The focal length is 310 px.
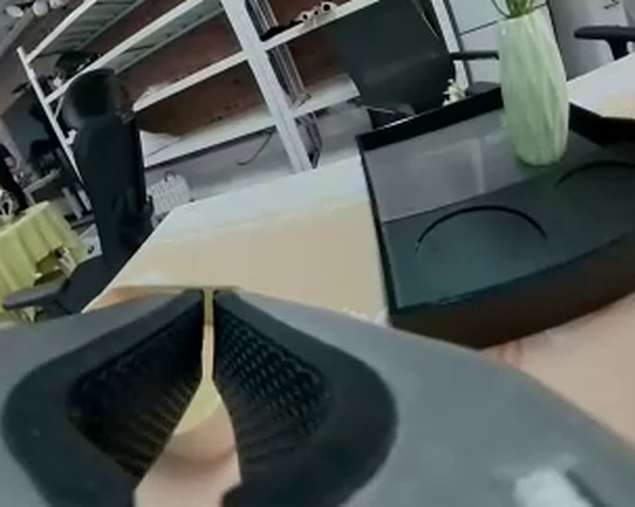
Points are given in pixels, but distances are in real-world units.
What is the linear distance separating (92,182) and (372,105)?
3.232 feet

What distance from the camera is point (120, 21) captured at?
1.80 metres

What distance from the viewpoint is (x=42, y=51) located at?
1.50 meters

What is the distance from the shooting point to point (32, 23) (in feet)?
5.88

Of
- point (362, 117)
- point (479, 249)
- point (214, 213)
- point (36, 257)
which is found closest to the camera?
point (479, 249)

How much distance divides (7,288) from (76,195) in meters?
2.20

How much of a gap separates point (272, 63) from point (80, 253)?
1.78 meters

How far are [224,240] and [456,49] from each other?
5.216ft

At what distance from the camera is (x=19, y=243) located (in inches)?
44.59

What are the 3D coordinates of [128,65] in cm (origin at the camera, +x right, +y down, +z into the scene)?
(-158.2, -156.5, 203.3)

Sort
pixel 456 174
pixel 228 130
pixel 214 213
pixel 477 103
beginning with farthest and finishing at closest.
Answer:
pixel 228 130
pixel 214 213
pixel 477 103
pixel 456 174

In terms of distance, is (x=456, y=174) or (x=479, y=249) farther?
(x=456, y=174)

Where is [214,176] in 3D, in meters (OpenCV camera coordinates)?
(-0.869, -0.637, 2.570)

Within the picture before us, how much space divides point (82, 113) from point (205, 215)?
58.6 centimetres

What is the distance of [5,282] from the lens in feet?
3.69

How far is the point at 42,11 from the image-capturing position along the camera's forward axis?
1.31 metres

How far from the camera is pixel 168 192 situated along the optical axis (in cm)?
186.9

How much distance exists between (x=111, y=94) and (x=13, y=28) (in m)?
3.42

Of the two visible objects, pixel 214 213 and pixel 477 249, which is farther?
pixel 214 213

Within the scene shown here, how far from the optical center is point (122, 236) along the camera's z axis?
2.679ft

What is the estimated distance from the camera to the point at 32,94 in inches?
77.05

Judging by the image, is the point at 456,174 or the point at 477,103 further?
the point at 477,103

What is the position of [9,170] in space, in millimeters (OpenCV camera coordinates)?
(-2842, -563, 1991)
